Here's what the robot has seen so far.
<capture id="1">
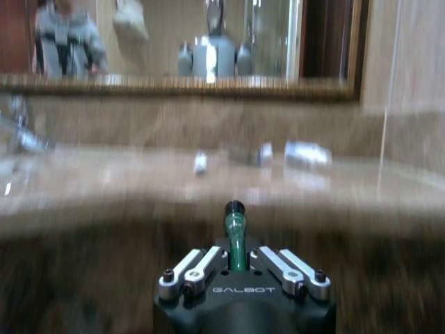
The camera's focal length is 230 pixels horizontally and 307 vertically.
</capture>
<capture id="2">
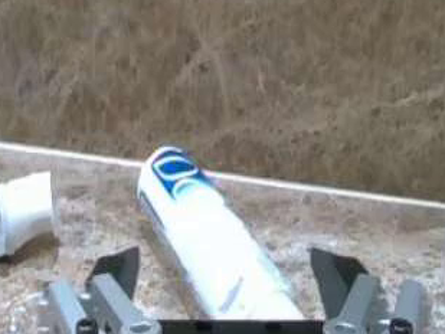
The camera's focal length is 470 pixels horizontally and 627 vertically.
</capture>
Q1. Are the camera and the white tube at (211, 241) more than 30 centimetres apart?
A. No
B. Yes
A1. A.

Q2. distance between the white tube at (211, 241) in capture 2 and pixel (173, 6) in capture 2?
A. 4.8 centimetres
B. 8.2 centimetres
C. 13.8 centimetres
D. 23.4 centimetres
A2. C.

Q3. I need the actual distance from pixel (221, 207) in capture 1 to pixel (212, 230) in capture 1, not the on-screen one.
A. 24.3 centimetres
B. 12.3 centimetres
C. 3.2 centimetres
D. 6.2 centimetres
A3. C.

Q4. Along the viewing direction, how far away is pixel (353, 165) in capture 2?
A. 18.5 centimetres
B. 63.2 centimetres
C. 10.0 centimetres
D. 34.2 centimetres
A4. D.

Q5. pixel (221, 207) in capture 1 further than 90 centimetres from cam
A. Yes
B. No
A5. B.

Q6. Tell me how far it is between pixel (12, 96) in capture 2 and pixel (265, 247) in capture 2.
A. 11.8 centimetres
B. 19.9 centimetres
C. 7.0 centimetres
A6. B.

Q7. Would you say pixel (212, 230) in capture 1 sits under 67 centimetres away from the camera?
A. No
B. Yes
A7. B.

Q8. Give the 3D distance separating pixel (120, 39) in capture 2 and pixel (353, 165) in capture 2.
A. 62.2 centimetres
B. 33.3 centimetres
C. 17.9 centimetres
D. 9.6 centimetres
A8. C.

